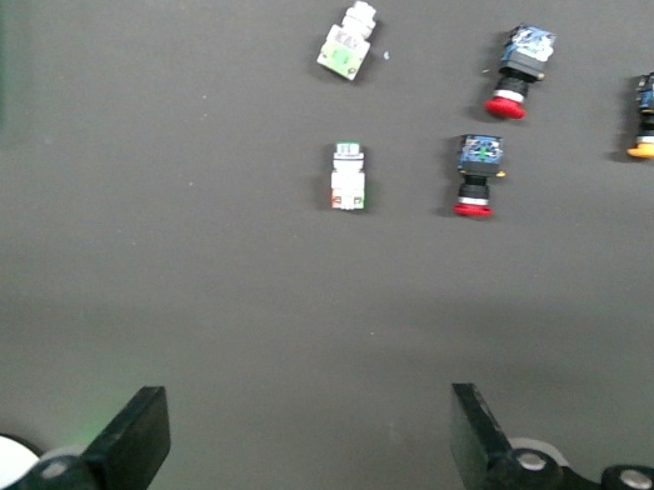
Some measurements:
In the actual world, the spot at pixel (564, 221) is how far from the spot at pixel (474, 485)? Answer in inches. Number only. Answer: 16.9
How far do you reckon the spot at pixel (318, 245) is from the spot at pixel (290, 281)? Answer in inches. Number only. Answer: 1.9
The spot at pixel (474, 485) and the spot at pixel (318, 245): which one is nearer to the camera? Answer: spot at pixel (474, 485)
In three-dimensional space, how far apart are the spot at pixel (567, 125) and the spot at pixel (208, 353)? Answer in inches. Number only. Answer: 17.3
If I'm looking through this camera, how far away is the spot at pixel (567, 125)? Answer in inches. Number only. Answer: 18.1
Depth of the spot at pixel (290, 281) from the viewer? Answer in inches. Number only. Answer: 20.2
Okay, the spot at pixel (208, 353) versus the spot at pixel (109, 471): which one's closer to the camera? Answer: spot at pixel (109, 471)
